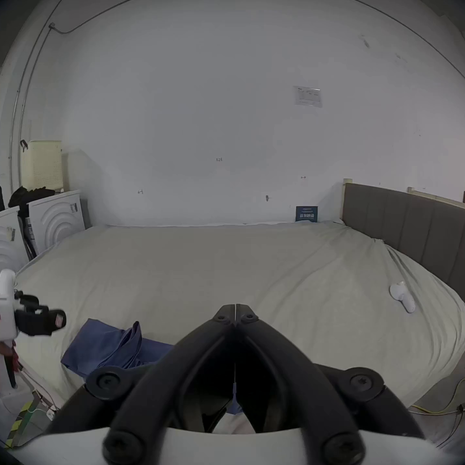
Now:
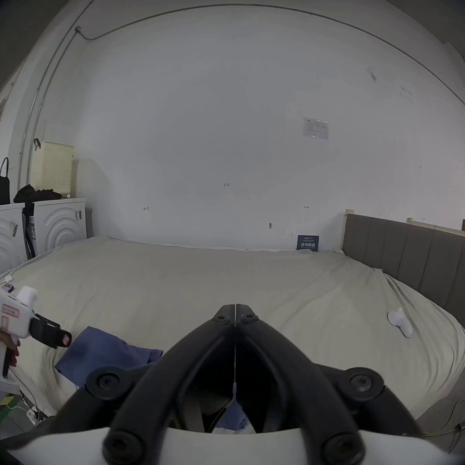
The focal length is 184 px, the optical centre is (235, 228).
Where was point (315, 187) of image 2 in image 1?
[311, 157]
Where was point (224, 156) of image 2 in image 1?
[214, 131]
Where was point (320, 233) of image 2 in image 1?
[318, 203]
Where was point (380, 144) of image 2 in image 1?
[377, 112]
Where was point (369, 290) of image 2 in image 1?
[370, 261]
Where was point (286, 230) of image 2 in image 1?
[283, 202]
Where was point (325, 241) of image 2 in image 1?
[324, 211]
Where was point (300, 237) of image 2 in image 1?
[298, 208]
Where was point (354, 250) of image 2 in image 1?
[353, 220]
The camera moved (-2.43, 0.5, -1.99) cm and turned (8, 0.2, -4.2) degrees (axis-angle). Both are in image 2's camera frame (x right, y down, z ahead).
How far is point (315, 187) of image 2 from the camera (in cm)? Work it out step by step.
Same point in image 1: (311, 157)
Lens distortion: too large to triangulate
Depth ≈ 131.1 cm
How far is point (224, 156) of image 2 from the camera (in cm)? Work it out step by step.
Same point in image 1: (214, 131)
Lens distortion: too large to triangulate
Depth ≈ 130.1 cm
